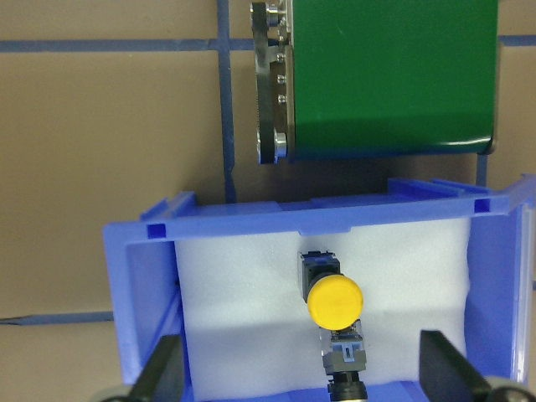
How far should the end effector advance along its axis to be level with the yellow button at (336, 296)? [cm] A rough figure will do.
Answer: I'd say 11 cm.
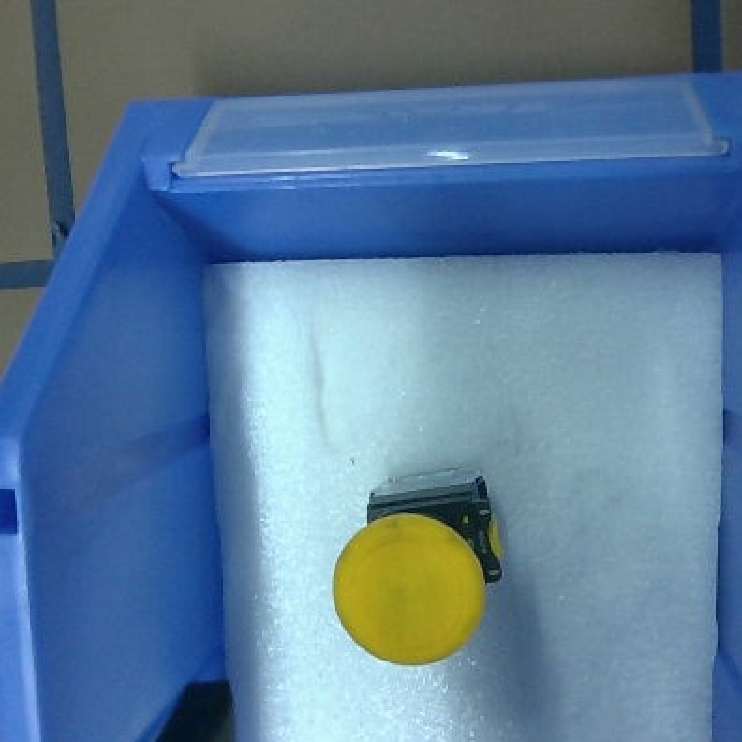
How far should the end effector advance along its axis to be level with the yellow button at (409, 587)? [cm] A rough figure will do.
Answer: I'd say 5 cm.
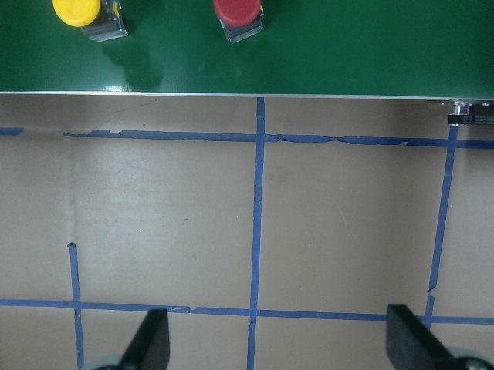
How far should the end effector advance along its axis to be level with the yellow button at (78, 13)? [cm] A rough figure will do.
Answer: I'd say 17 cm.
